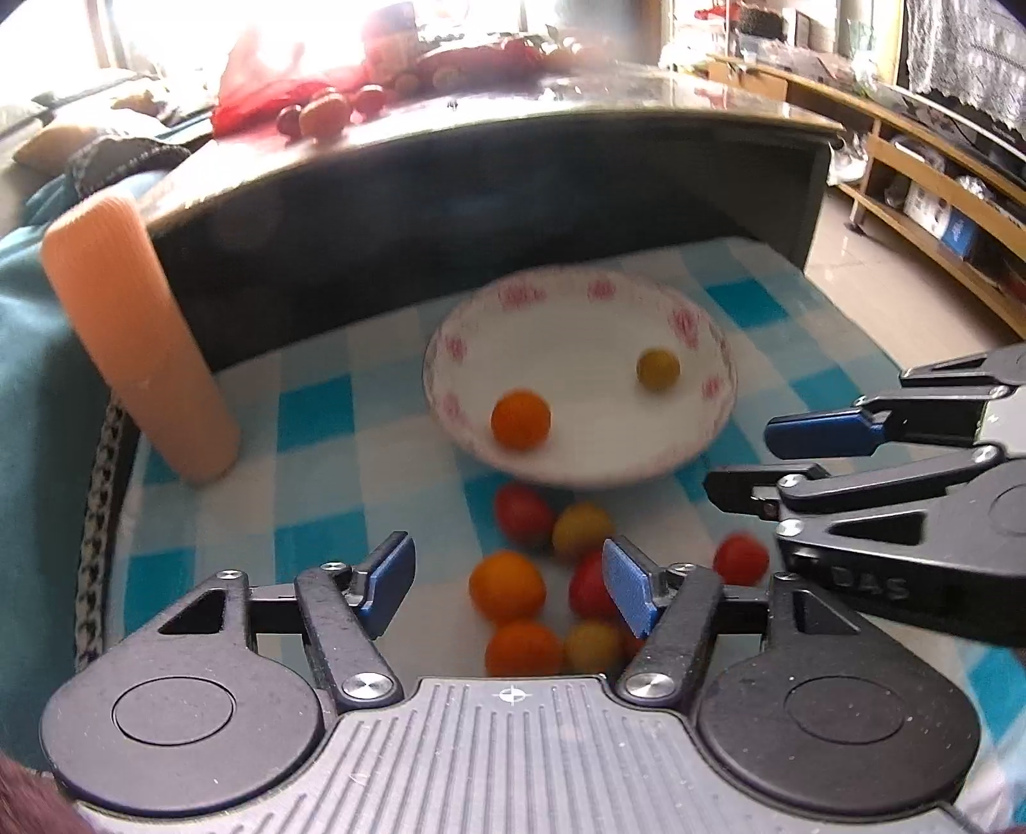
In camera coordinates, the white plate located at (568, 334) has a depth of twelve inches.
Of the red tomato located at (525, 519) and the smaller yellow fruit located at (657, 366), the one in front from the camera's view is the red tomato.
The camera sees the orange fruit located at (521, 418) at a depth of ten inches.
